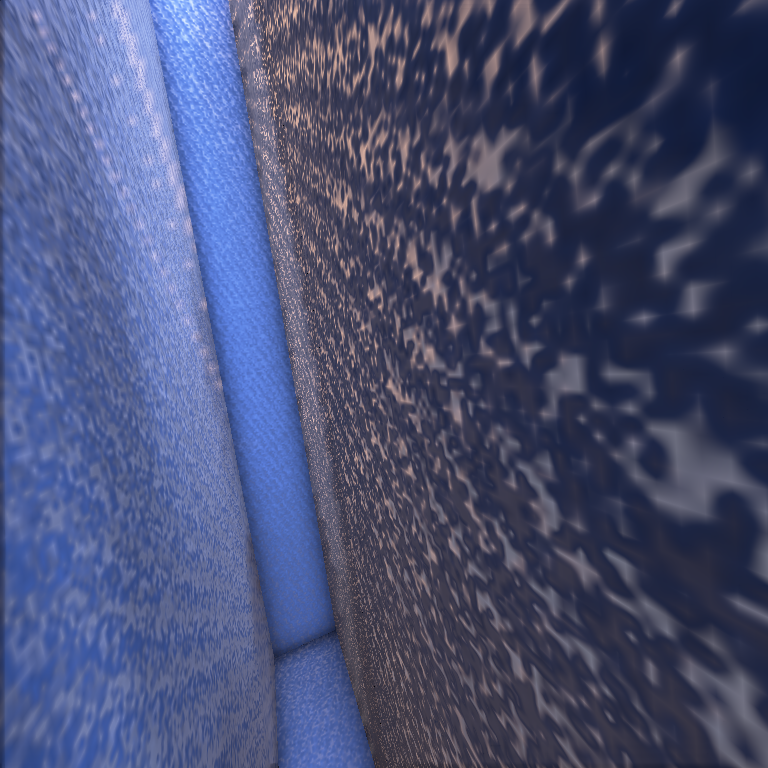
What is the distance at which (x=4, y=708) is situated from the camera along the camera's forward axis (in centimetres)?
6.7

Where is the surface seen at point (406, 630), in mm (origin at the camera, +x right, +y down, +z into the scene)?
(12, 128, 162)

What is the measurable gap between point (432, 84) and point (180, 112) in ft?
2.015

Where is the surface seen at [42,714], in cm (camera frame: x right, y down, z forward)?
(-8.3, 8.1, 7.6)

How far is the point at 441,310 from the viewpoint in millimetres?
83

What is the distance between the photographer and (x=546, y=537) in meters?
0.062

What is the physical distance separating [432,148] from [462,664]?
158 mm

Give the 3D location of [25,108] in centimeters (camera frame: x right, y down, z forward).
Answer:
(-13.0, -10.0, 11.2)

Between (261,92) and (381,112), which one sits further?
(261,92)

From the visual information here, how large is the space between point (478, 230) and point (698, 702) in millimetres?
82

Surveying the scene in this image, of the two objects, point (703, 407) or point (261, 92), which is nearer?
point (703, 407)

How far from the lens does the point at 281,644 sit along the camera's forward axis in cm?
54.4

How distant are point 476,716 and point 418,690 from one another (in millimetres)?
74

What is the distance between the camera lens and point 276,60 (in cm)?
22.7

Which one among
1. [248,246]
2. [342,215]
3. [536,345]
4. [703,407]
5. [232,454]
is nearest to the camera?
[703,407]

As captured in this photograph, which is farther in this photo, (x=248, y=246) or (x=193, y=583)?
(x=248, y=246)

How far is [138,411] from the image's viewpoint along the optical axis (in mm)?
163

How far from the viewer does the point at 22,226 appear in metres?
0.100

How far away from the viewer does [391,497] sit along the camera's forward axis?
14.8 centimetres

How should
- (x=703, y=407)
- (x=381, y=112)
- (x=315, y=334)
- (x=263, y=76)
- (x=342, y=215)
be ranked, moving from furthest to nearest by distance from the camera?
(x=263, y=76) > (x=315, y=334) > (x=342, y=215) > (x=381, y=112) > (x=703, y=407)

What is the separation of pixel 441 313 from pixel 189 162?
1.954 ft

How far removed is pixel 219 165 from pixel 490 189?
598 millimetres

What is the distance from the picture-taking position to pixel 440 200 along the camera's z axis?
0.076 meters
